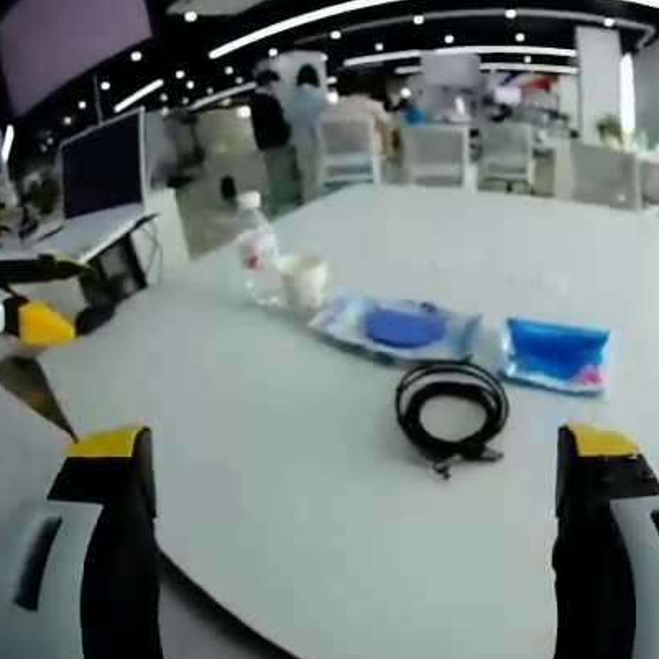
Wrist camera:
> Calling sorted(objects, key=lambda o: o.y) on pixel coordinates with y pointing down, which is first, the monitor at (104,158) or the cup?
The monitor.
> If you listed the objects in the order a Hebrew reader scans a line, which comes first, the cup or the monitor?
The cup.
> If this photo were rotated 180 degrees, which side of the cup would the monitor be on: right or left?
Right.
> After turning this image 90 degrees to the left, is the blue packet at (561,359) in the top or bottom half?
Top.
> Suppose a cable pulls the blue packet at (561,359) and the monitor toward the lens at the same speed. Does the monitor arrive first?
No.
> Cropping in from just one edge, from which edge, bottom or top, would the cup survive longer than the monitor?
Top.
